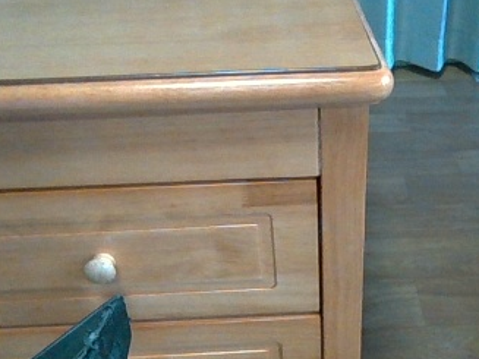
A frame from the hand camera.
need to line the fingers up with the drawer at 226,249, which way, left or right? left
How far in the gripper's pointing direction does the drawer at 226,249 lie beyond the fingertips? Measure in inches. 12.9 in
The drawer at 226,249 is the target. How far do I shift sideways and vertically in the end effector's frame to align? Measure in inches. 3.3 in left, then 9.1 in down
